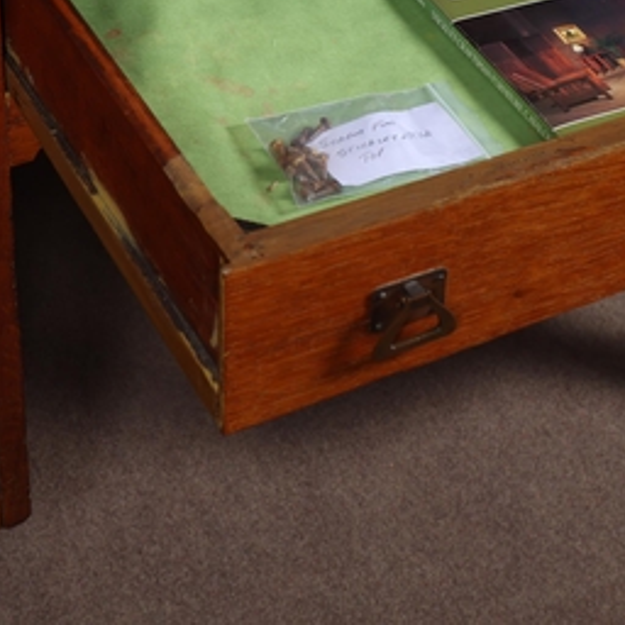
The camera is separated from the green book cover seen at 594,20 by 73.4 in.
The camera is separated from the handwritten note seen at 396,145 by 68.0 in.
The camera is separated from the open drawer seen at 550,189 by 61.9 in.
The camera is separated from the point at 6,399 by 74.6 in.
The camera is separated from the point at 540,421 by 84.6 in.
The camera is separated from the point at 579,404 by 85.3 in.
